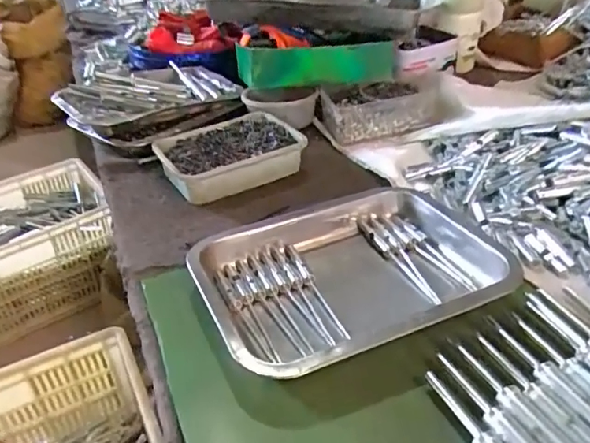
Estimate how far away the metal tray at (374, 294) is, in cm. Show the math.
Edges: (231, 355), (509, 250)
Physical span ≈ 27.4 cm
Apparent span = √((509 − 231)² + (355 − 250)²) = 297 px
Focal length ≈ 520 px
Depth = focal length × physical span / apparent span = 520 × 27.4 / 297 = 48.0 cm
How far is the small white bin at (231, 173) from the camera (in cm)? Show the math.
Edges: (166, 175), (306, 136)
Physical span ≈ 19.1 cm
Apparent span = √((306 − 166)² + (175 − 136)²) = 145 px
Depth = focal length × physical span / apparent span = 520 × 19.1 / 145 = 68.5 cm
